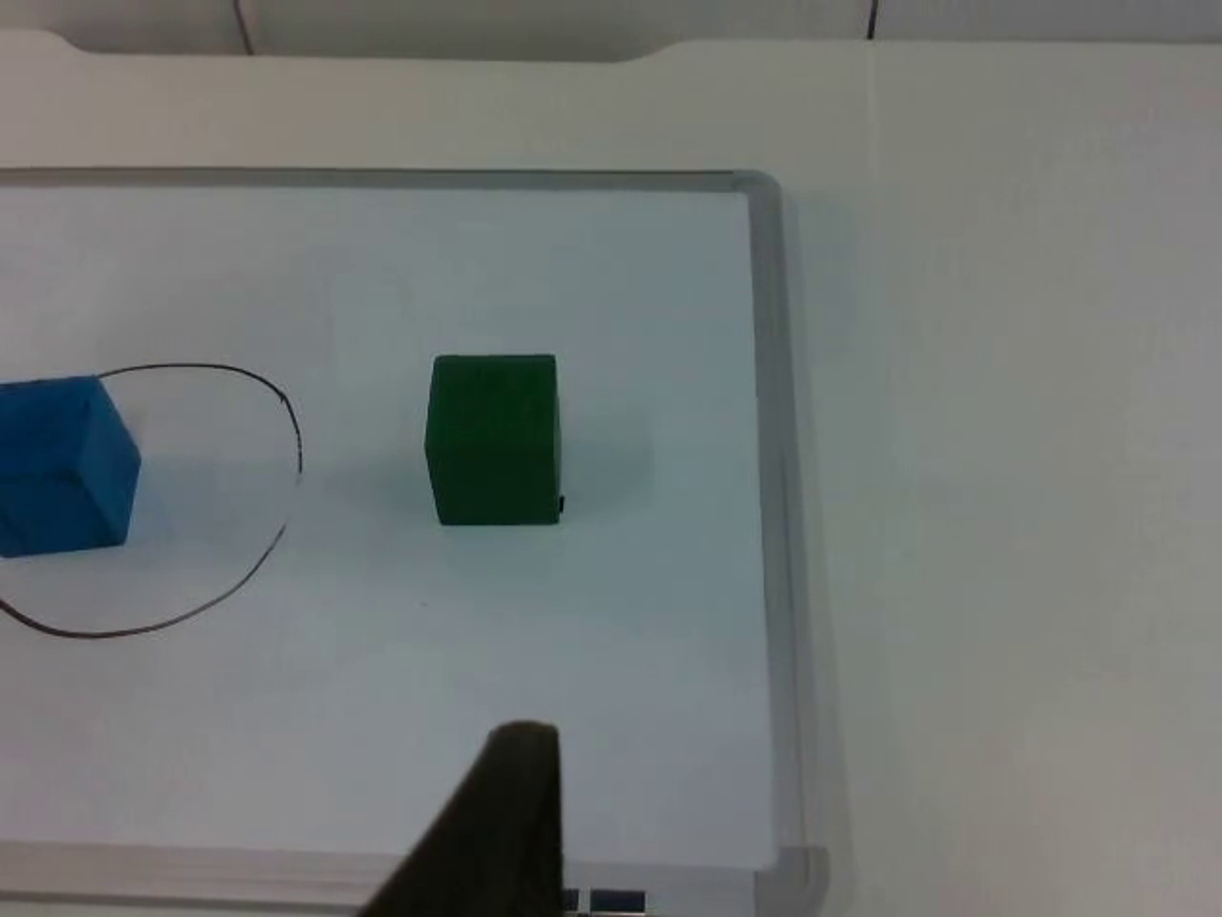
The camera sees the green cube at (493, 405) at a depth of 439 mm.
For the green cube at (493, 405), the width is 49 mm.
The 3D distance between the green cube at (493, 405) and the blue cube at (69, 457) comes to 156 mm.
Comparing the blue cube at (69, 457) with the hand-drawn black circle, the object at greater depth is the hand-drawn black circle.
